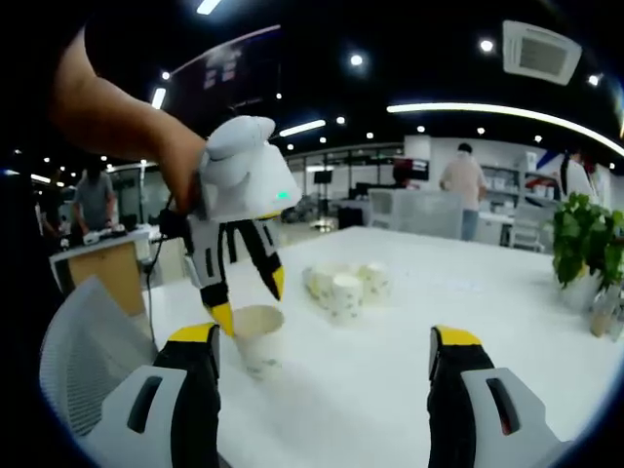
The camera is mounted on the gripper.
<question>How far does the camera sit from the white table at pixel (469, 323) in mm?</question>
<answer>309</answer>
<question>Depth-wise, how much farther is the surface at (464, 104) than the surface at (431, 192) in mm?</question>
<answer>1262</answer>
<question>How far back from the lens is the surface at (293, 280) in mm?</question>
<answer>557</answer>
